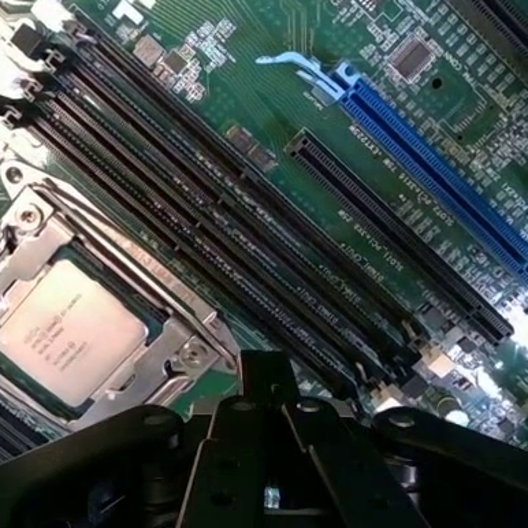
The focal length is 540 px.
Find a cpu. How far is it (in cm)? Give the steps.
Position in the image: (71, 335)
Endpoints: (27, 297), (111, 372)
Apparent size = sqrt((111 - 27)**2 + (372 - 297)**2) = 113 px
Real size ~ 3.7 cm
Depth = focal length * real size / apparent size = 540 * 3.7 / 113 = 17.7 cm
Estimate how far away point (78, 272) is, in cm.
17.1
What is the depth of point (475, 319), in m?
0.162
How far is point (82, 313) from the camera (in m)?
0.174
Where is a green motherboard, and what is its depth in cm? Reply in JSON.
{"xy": [328, 21], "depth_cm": 15.3}
